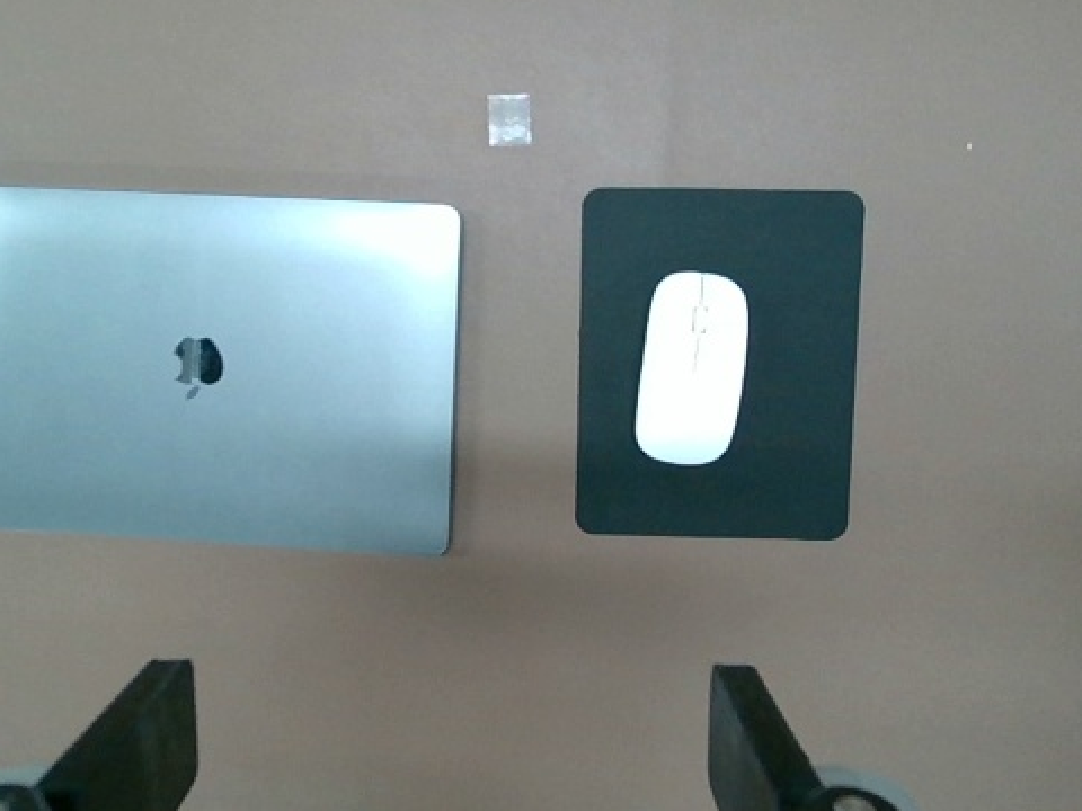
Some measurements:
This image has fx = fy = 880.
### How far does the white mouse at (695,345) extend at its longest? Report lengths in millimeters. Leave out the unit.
115

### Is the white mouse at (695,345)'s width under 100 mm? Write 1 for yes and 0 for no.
1

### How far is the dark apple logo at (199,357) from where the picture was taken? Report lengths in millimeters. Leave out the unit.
524

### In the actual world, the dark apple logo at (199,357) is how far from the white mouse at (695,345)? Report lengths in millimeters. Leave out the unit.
296

